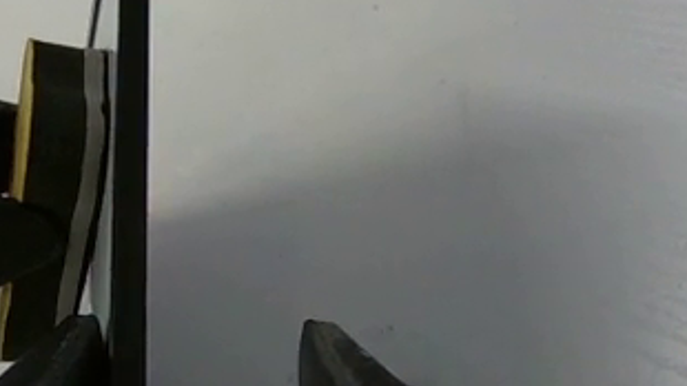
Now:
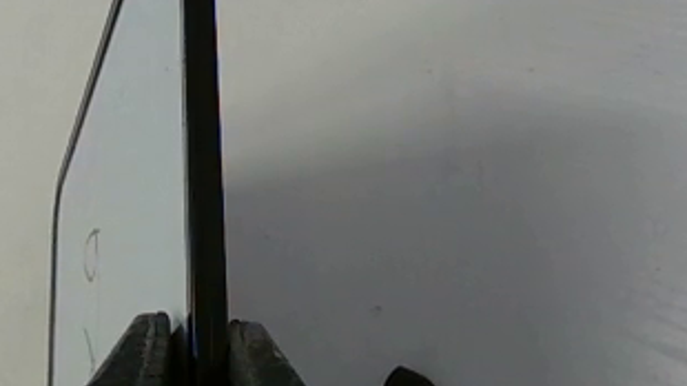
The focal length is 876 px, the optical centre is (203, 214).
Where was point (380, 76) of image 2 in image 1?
[392, 88]
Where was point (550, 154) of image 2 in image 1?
[565, 166]
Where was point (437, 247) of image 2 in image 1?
[450, 264]
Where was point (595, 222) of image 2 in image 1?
[612, 237]
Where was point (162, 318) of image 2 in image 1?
moved
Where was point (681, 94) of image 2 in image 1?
out of view
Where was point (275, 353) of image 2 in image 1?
on the gripper
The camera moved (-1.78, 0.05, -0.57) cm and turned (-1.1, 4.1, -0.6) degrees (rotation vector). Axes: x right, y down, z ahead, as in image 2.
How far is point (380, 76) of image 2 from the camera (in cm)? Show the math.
In image 1: (392, 88)
Lens distortion: small
Corrected for the turn = (392, 88) rotated by (1.1, -4.1, 0.6) degrees = (329, 74)
Disparity in x = 329 − 380 = -51 px
Pixels from centre = 329 − 203 = 126 px
Depth = (focal length × move right − pixels from centre × move ahead) ÷ disparity = (876 × (-1.78) − 126 × (-0.57)) ÷ (-51) = (-1559.28 − (-71.82)) ÷ (-51) = -1487.46 ÷ (-51) = 29.2 cm
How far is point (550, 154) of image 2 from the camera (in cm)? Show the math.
In image 1: (565, 166)
Lens distortion: small
Corrected for the turn = (565, 166) rotated by (1.1, -4.1, 0.6) degrees = (495, 154)
Disparity in x = 495 − 550 = -55 px
Pixels from centre = 495 − 203 = 292 px
Depth = (focal length × move right − pixels from centre × move ahead) ÷ disparity = (876 × (-1.78) − 292 × (-0.57)) ÷ (-55) = (-1559.28 − (-166.44)) ÷ (-55) = -1392.84 ÷ (-55) = 25.3 cm
